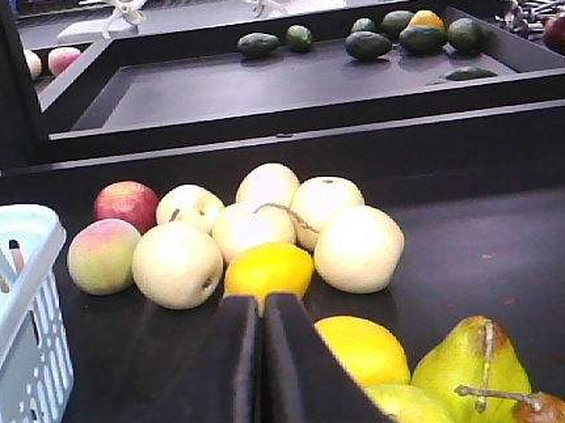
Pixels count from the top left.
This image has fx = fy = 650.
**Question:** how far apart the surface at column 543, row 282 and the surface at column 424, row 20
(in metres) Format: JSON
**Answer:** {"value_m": 0.898}

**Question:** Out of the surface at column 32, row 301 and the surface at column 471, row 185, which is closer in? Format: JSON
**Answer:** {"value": "surface at column 32, row 301"}

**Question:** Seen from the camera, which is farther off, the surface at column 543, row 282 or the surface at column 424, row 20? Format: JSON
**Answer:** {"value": "surface at column 424, row 20"}

